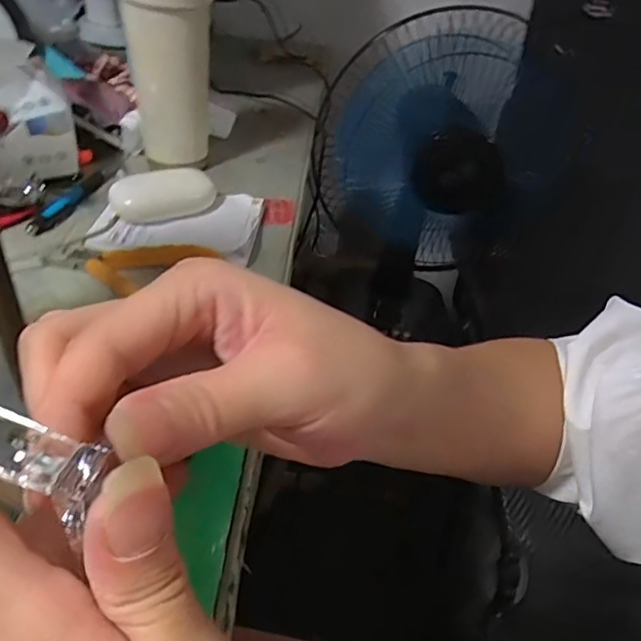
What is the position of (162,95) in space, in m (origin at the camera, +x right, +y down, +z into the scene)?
(-0.160, -0.226, 0.573)

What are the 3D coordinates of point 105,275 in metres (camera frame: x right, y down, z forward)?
(-0.172, -0.036, 0.456)

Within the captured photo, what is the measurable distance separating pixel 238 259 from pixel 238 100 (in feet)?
1.295

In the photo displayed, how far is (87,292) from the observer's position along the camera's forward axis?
1.468 ft

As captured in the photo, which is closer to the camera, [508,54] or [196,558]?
[196,558]

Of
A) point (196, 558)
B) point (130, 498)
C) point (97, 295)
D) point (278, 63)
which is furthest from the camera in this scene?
point (278, 63)

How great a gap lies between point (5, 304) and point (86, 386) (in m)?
0.154

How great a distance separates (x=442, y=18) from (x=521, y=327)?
849mm

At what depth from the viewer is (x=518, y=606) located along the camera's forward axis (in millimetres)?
735

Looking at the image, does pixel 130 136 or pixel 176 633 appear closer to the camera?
pixel 176 633

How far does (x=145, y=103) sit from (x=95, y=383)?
512 millimetres

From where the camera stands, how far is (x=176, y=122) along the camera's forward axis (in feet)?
1.945

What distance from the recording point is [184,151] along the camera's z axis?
61.3 centimetres

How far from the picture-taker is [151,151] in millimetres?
612

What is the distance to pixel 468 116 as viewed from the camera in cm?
71.1

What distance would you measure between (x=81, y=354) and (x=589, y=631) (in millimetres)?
792

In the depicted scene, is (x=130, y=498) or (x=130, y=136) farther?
(x=130, y=136)

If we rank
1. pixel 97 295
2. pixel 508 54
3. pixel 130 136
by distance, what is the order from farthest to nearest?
1. pixel 508 54
2. pixel 130 136
3. pixel 97 295

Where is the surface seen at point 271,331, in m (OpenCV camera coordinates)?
(-0.015, 0.003, 0.169)

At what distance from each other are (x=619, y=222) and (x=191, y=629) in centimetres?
123.4

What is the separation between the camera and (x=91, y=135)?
629mm

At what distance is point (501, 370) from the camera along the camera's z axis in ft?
0.986

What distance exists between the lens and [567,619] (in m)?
0.719
